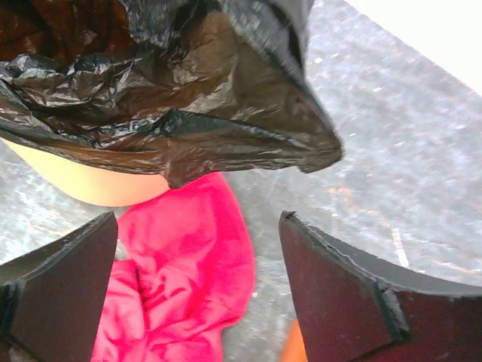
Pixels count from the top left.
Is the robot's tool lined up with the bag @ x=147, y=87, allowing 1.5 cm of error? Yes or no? no
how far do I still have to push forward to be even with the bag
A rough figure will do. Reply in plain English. The forward offset of the bag from the gripper's fingertips along the approach axis is 7 cm.
